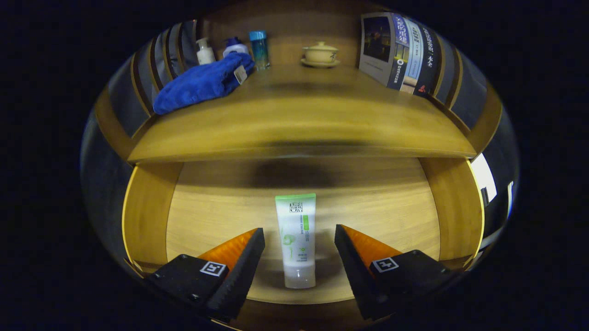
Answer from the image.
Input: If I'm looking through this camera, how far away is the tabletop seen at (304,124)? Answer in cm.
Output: Close to 13.2 cm.
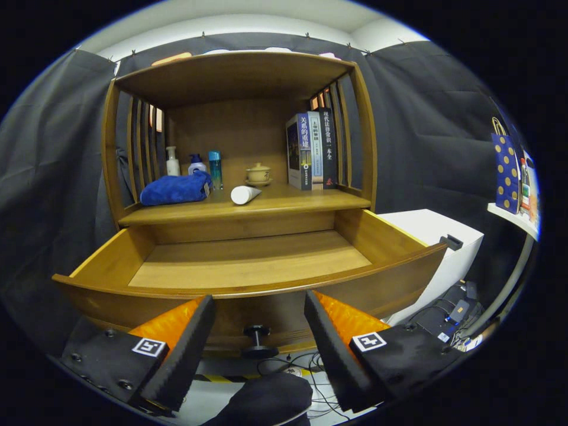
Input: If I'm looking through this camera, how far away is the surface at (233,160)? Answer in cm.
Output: Close to 64.8 cm.
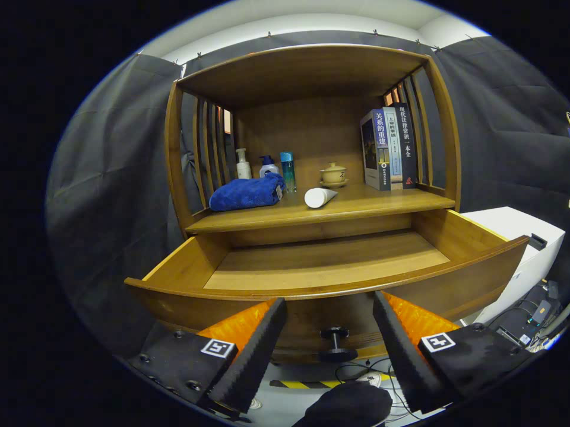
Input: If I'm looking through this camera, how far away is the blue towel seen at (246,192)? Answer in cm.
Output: Close to 45.2 cm.
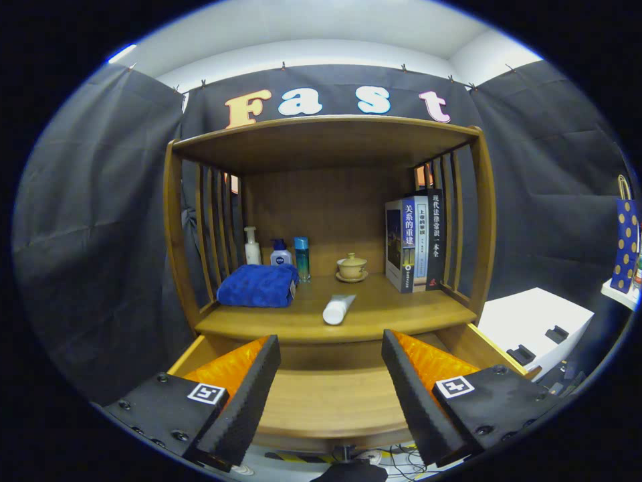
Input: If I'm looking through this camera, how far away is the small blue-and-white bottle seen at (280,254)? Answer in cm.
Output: Close to 62.3 cm.
